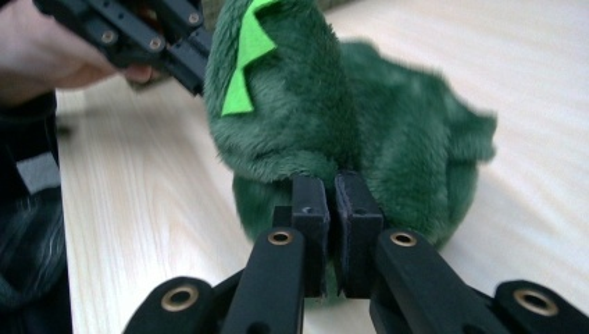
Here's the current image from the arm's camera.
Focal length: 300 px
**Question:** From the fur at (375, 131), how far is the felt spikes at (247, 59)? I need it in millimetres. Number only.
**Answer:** 48

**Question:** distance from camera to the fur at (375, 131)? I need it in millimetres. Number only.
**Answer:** 103

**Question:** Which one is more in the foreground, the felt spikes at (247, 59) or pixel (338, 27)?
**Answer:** felt spikes at (247, 59)

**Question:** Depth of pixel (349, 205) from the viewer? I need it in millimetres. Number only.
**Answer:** 76

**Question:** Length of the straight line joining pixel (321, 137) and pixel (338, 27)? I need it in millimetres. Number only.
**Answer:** 304

